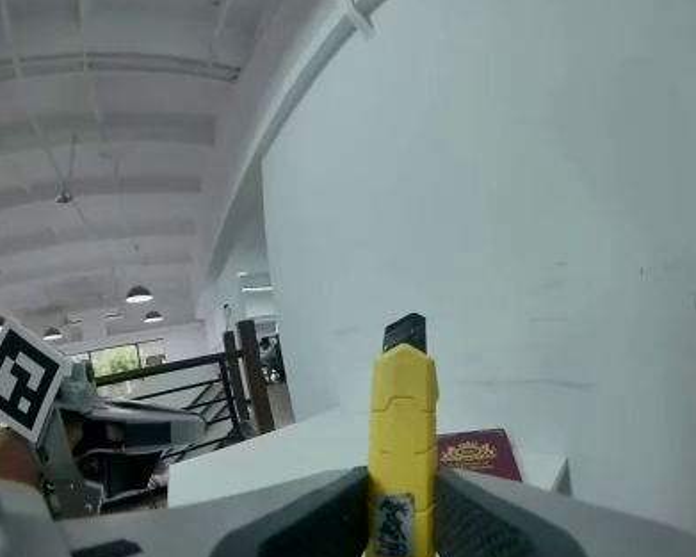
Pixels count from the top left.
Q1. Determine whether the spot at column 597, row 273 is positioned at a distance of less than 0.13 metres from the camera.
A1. no

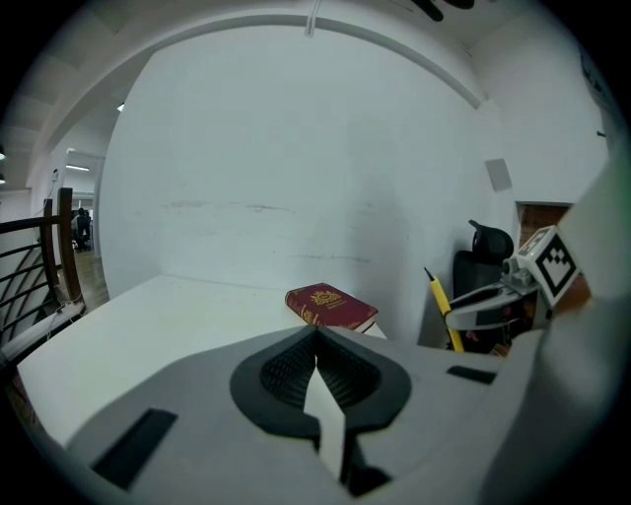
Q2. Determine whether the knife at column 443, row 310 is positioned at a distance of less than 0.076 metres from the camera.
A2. no

